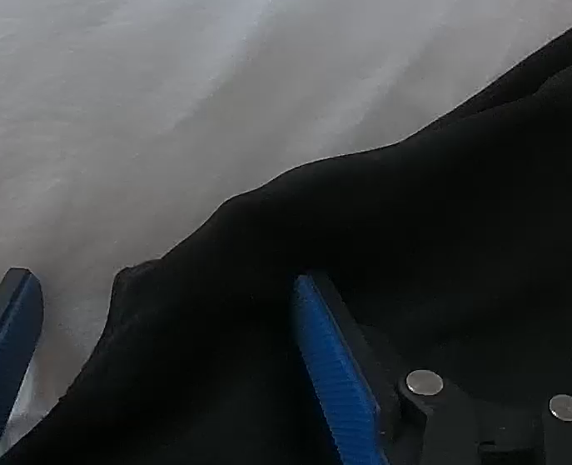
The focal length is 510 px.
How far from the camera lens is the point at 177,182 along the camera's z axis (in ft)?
0.530

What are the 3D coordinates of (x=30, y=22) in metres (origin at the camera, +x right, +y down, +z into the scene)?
(-0.095, -0.079, 0.164)

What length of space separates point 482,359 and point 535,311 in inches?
1.05

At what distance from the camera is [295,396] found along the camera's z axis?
0.139 metres

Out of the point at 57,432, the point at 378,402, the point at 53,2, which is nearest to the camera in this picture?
the point at 378,402

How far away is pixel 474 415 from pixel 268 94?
0.131 metres

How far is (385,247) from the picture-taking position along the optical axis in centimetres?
15.1

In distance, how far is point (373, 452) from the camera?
0.261ft

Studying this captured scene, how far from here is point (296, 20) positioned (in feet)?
0.615

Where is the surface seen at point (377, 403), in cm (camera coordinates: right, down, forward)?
(1.7, 3.0, 8.5)

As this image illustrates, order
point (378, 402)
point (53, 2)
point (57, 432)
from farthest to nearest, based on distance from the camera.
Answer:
point (53, 2), point (57, 432), point (378, 402)

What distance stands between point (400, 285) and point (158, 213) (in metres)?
0.079

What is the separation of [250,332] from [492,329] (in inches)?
3.14

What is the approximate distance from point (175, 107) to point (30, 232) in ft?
0.213

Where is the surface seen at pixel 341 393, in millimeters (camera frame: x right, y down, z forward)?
(12, 32, 98)

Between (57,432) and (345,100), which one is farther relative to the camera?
(345,100)

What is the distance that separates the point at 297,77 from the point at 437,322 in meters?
0.099

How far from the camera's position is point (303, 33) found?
0.187 metres

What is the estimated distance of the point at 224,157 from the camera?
0.549 feet

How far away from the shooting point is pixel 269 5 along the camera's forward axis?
0.187 m

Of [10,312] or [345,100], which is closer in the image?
[10,312]

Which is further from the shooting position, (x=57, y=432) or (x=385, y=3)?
(x=385, y=3)

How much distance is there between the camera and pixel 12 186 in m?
0.149
